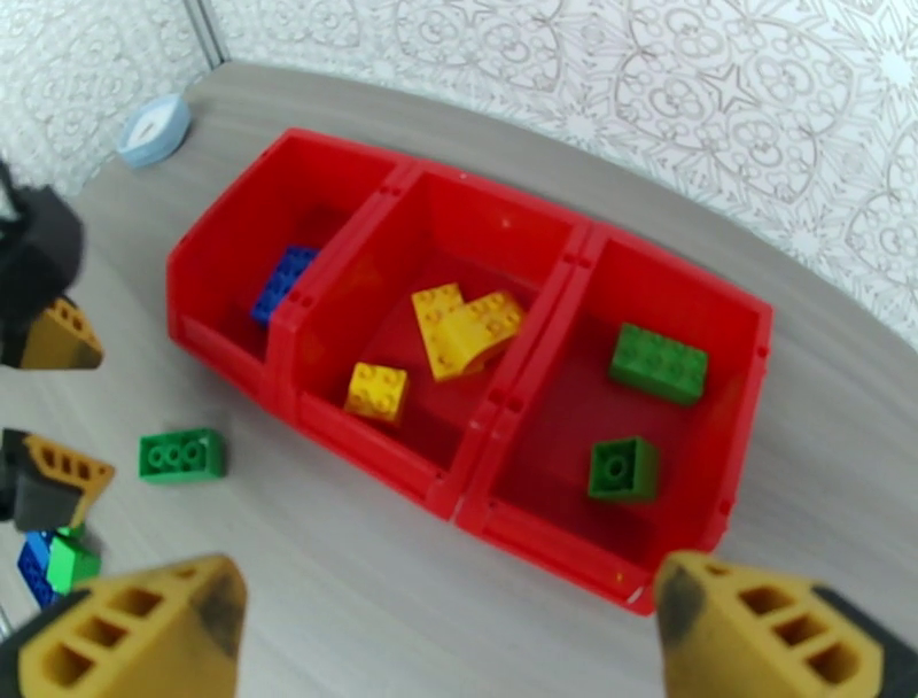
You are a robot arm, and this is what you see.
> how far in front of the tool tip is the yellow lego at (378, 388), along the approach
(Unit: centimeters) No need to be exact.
19 cm ahead.
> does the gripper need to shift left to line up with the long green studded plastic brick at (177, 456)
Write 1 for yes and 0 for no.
1
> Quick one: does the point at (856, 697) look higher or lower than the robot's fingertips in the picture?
The point at (856, 697) is lower in the picture.
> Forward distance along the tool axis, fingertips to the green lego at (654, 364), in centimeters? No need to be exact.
19 cm forward.
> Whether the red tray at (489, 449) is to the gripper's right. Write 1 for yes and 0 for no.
1
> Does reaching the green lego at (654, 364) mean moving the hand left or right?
Looks like right.
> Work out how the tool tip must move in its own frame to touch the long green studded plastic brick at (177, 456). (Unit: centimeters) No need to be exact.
The gripper should go 19 cm left, 11 cm down and 16 cm forward.
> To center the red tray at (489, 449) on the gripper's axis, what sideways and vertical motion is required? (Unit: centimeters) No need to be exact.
To line the gripper up with the red tray at (489, 449) in its own frame, it should move 1 cm right and 5 cm down.
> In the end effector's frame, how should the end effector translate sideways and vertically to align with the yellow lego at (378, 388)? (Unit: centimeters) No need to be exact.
The alignment correction needed for the yellow lego at (378, 388) in the gripper's frame is 5 cm left and 7 cm down.
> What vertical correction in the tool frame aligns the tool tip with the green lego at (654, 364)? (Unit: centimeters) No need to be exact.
The TCP, moving up or down in the tool frame to center on the green lego at (654, 364), needs to go 5 cm down.
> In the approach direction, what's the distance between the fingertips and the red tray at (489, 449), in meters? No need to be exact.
Approx. 0.11 m.
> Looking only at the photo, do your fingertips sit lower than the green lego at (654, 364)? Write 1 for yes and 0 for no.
1.
